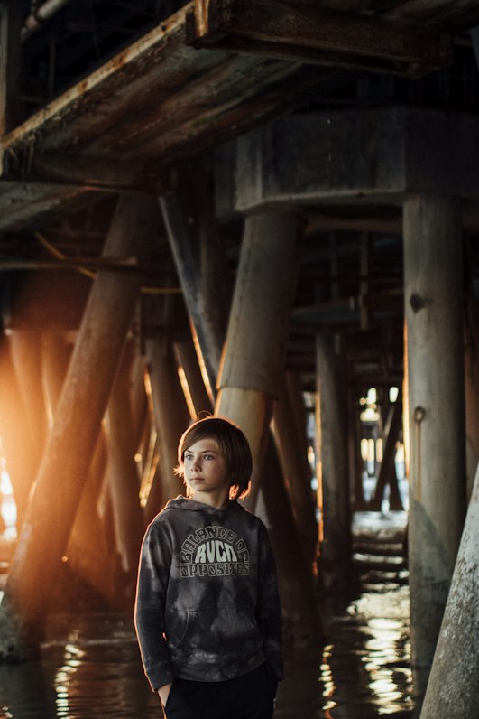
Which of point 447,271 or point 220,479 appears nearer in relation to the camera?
point 220,479

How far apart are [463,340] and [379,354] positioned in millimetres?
11586

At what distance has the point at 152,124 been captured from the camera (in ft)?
24.9

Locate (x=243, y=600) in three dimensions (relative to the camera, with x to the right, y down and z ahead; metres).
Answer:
(0.01, 0.62, 3.35)

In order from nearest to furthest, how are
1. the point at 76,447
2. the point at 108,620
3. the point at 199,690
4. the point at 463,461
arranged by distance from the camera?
the point at 199,690
the point at 463,461
the point at 76,447
the point at 108,620

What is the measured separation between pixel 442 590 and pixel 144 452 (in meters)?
13.8

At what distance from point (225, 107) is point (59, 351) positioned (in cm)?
821

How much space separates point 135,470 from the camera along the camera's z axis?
1427 centimetres

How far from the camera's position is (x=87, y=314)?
32.9 feet

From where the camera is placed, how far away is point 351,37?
18.8 ft

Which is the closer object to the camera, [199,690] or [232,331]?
[199,690]

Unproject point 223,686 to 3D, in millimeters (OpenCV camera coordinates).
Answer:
(-41, 830, 3285)

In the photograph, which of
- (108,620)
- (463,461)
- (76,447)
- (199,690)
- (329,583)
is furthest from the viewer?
(329,583)

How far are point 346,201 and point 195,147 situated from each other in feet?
4.68

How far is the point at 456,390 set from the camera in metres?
8.12

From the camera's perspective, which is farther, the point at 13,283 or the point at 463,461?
the point at 13,283

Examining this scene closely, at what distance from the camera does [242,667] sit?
3.31 m

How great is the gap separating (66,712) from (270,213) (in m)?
3.68

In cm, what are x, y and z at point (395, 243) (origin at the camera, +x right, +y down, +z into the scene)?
(165, -123, 1399)

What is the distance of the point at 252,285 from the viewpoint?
28.9 ft

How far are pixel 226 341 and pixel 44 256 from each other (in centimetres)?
279

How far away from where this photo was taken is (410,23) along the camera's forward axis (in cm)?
584

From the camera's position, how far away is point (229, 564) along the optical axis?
3352 mm
